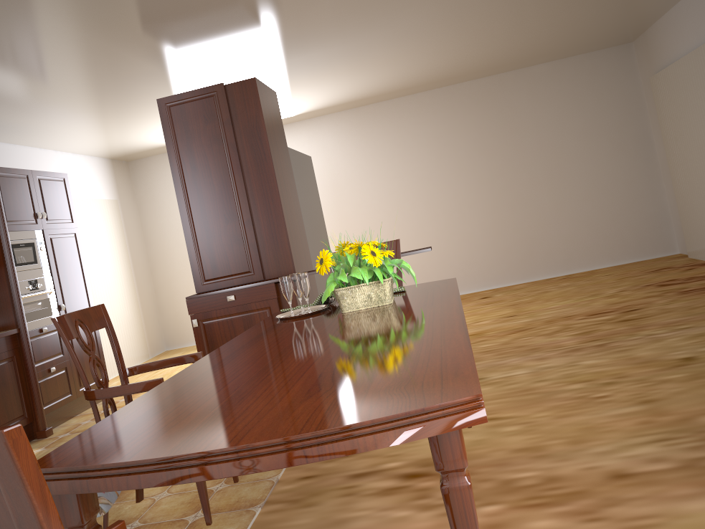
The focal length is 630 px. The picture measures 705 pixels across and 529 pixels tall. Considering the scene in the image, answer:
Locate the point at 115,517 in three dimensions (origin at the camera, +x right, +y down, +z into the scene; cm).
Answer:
(-104, 110, 285)

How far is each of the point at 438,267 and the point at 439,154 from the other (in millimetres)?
1340

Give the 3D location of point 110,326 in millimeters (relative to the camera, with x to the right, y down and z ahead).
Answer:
(-905, 230, 2385)

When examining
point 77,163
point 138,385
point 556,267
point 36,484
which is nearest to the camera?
point 36,484

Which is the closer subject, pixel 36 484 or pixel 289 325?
pixel 36 484

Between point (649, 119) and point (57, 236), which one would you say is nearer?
point (57, 236)

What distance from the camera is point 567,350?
405 centimetres

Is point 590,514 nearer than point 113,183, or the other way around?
point 590,514

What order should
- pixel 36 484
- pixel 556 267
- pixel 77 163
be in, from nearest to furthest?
pixel 36 484
pixel 77 163
pixel 556 267

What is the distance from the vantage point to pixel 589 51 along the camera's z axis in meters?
7.07

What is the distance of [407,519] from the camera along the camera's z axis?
2284 millimetres

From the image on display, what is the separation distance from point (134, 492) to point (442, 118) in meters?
5.56

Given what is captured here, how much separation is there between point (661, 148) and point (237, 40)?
16.5ft

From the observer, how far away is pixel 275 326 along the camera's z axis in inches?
84.1

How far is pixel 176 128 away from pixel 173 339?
4311 mm

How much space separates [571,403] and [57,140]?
17.2 feet

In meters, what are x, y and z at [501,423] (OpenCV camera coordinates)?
(0.70, 0.74, 3.02)

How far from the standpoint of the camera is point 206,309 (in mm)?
4297

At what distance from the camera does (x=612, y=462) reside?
238 centimetres

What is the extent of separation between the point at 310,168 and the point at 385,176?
81.4 inches

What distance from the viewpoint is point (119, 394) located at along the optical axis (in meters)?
2.04

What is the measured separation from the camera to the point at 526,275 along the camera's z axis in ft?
24.4

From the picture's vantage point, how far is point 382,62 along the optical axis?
5.62m
